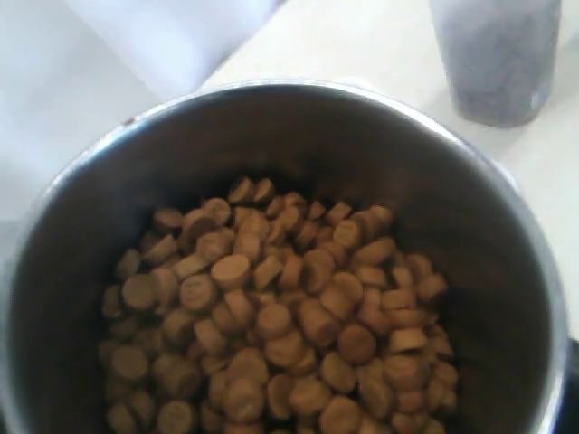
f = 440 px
Of the two, the point at 564,169 and the point at 140,102, the one nearest the camera is the point at 564,169.
Of the two, the point at 167,45 and the point at 560,87, the one nearest the camera is the point at 560,87.
Of the two, the point at 467,131 and the point at 565,264, the one nearest the camera is the point at 565,264.
The distance between the lens and the point at 504,102 is 30 centimetres.
The real-world distance between the point at 140,102 and the point at 167,45 is approximately 7 centimetres.
